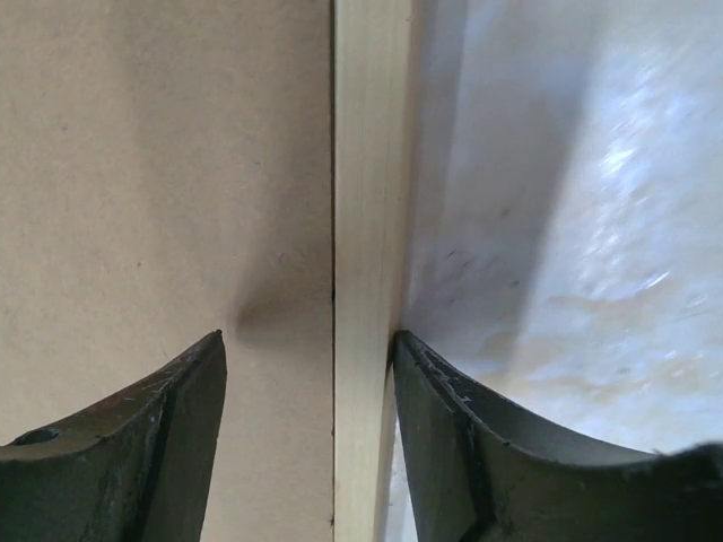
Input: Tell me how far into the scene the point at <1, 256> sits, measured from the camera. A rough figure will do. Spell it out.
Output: Seventeen centimetres
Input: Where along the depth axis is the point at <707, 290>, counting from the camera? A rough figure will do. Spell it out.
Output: Twelve centimetres
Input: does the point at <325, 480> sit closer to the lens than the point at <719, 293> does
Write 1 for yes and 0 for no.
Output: 0
